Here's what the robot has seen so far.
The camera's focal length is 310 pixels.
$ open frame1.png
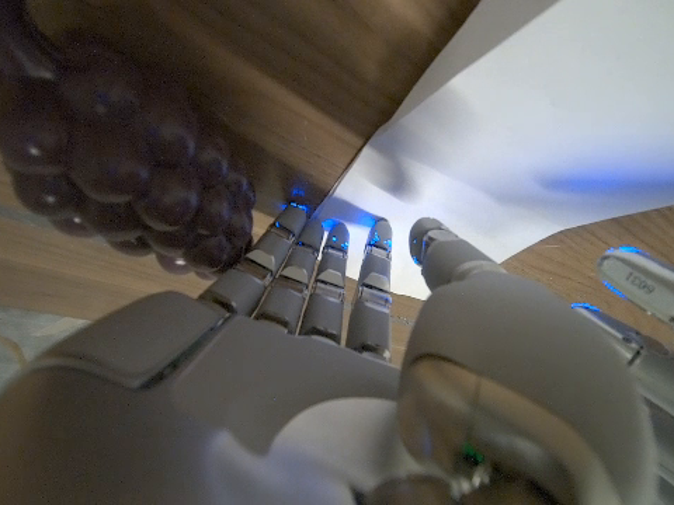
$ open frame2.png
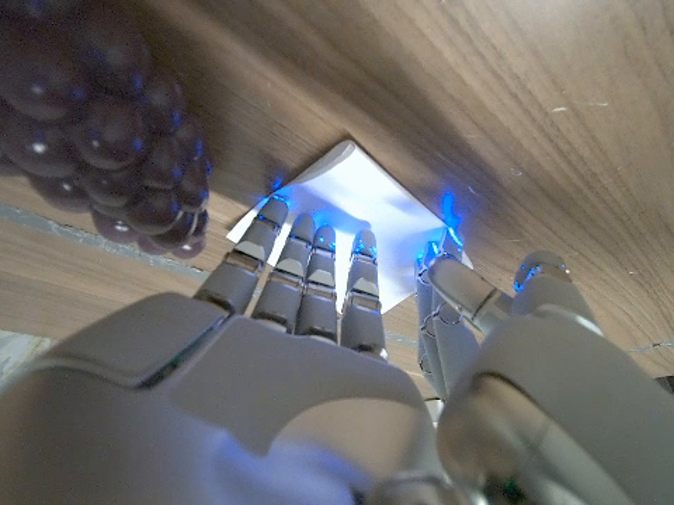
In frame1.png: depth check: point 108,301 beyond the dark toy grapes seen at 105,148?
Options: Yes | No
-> Yes
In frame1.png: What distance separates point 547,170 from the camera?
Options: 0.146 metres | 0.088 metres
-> 0.146 metres
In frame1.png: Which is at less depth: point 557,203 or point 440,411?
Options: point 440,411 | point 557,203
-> point 440,411
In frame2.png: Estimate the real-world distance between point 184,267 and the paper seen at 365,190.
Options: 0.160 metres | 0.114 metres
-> 0.160 metres
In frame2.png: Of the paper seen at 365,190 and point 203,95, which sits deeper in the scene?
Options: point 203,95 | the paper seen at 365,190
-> the paper seen at 365,190
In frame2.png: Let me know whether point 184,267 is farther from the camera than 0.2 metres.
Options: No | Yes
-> Yes
